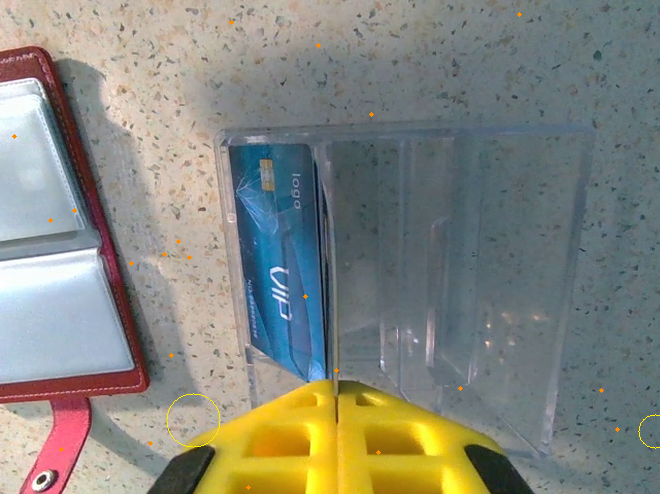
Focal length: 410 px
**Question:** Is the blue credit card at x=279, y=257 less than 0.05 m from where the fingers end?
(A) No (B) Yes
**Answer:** (A) No

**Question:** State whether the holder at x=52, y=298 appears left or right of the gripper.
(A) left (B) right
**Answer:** (A) left

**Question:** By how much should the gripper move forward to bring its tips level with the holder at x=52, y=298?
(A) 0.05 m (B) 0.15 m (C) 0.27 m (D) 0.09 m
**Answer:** (D) 0.09 m

